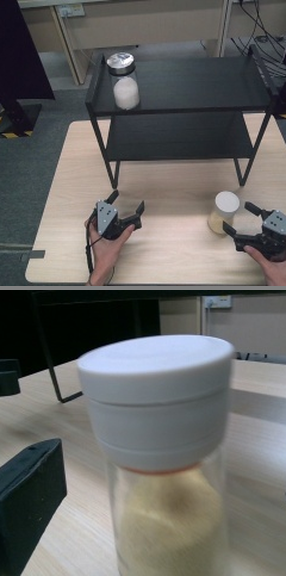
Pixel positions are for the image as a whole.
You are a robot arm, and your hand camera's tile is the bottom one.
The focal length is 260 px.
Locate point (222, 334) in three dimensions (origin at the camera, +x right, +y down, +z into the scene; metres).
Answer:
(0.431, -0.533, 1.388)

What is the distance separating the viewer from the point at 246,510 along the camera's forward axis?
235 mm

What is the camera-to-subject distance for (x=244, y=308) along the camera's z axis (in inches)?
48.78

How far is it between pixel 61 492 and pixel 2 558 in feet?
0.104

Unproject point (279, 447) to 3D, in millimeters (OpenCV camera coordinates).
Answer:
(166, 18, 308)

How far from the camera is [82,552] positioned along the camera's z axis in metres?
0.190

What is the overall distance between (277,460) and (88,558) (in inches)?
8.86

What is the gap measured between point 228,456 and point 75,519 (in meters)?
0.186

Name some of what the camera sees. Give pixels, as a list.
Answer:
- white-lidded jar (161,445)

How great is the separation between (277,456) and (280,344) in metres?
1.125

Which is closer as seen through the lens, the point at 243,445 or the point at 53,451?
the point at 53,451

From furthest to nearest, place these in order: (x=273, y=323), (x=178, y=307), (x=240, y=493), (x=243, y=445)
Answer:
(x=178, y=307), (x=273, y=323), (x=243, y=445), (x=240, y=493)

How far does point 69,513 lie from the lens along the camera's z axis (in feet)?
0.728

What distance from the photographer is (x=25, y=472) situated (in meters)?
0.073

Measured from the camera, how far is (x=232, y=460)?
0.296 metres

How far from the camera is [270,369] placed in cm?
53.8

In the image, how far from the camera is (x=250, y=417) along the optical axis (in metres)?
0.379
